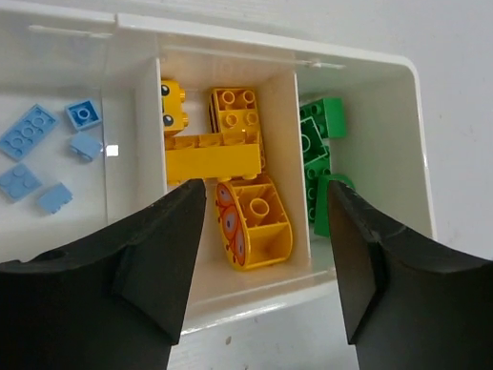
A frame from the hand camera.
* **jaw tip to the green studded plastic brick at x=326, y=111 distance:** 6.1 inches
* **finger-to-blue brick at x=17, y=142 gap:** 6.4 inches
